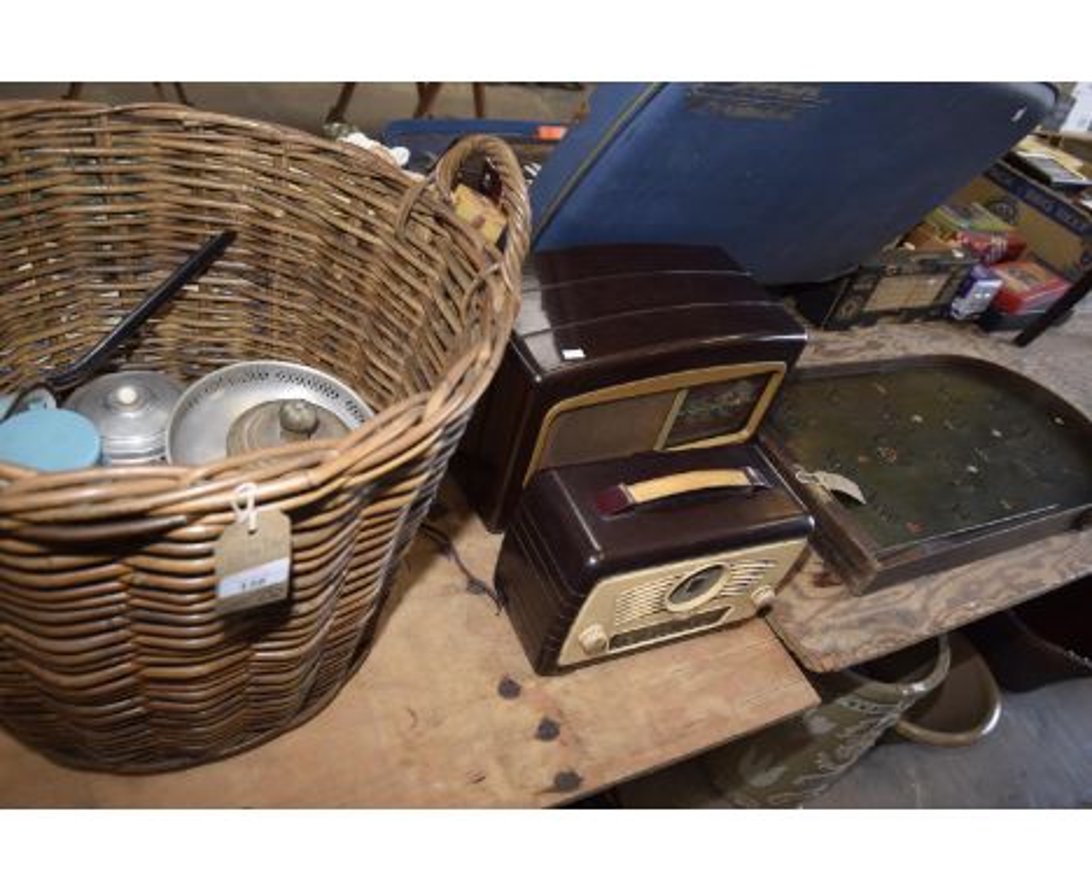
<question>How far from the stainless steel bowl at (243,395) is the radio speaker grille at (666,584) (centimeters)?</question>
<answer>56</answer>
<question>Please tell me the depth of the radio speaker grille at (666,584) as seen from the camera. I need it in centimeters.</question>
<answer>128</answer>
<question>How far is the metal pot at (129,414) located from the basket handle at (507,197) (centimeters)?</question>
<answer>51</answer>
<question>In this picture, how far from the camera is the white price tag at (253,556) (centimeters)?</question>
<answer>87</answer>
